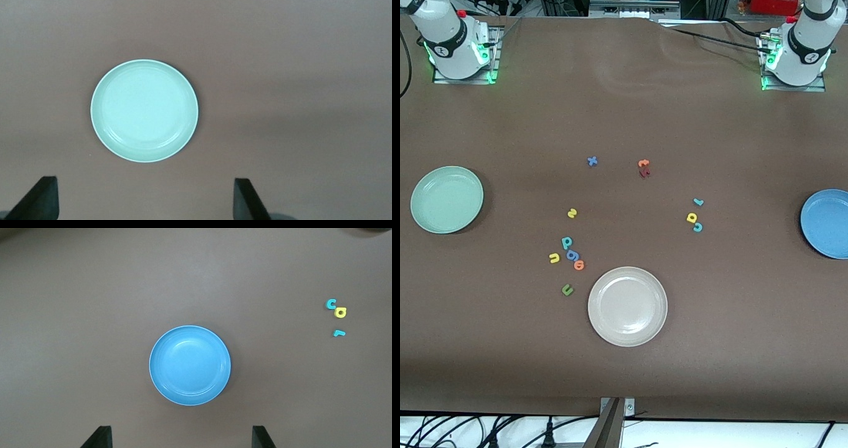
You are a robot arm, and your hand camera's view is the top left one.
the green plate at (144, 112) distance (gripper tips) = 0.411 m.
